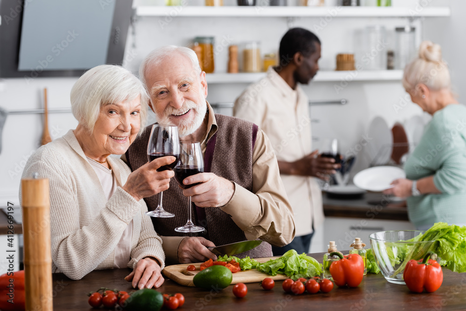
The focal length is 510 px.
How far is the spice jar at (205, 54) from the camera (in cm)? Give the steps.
Edge pixels: (206, 36), (206, 72)
Real span ≈ 23.7 cm
Span in pixels = 72 − 36 = 36 px
Distance from the camera = focal length × real span ÷ span in pixels = 510 × 23.7 ÷ 36 = 335.8 cm
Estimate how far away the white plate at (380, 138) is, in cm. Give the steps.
Edge pixels: (379, 116), (379, 165)
Real span ≈ 36.0 cm
Span in pixels = 165 − 116 = 49 px
Distance from the camera = focal length × real span ÷ span in pixels = 510 × 36.0 ÷ 49 = 374.7 cm
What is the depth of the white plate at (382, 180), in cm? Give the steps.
Edge pixels: (354, 183), (405, 173)
Real span ≈ 33.6 cm
Span in pixels = √((405 − 354)² + (183 − 173)²) = 52 px
Distance from the camera = focal length × real span ÷ span in pixels = 510 × 33.6 ÷ 52 = 329.5 cm
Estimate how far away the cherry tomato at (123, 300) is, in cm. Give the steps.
Edge pixels: (126, 293), (121, 307)
Real span ≈ 3.3 cm
Span in pixels = √((126 − 121)² + (307 − 293)²) = 15 px
Distance from the camera = focal length × real span ÷ span in pixels = 510 × 3.3 ÷ 15 = 112.2 cm
